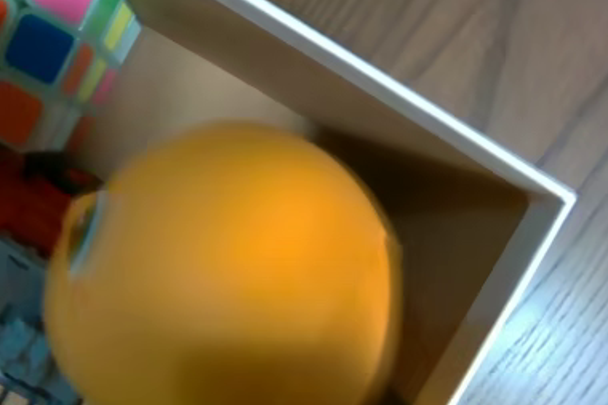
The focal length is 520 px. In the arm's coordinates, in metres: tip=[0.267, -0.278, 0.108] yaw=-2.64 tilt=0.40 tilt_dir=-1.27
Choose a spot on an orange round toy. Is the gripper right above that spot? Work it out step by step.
Orange round toy: pixel (223, 303)
Spot straight below the gripper: (248, 384)
Offset right in the image ≈ -0.005 m
Offset up in the image ≈ 0.021 m
Image right, in the arm's axes = (cos(yaw), sin(yaw)) = (cos(-2.64), sin(-2.64)) = (-0.877, -0.481)
Image up, in the arm's axes = (-sin(yaw), cos(yaw)) = (0.481, -0.877)
Move = offset right · image right + offset up · image up = -0.005 · (-0.877, -0.481) + 0.021 · (0.481, -0.877) = (0.014, -0.016) m
Goal = tip + move = (0.267, -0.278) + (0.014, -0.016) = (0.281, -0.294) m
Distance to move = √(0.014² + (-0.016)²) = 0.021 m
Lined up (within 0.02 m)? 0.021 ≥ 0.02, so no
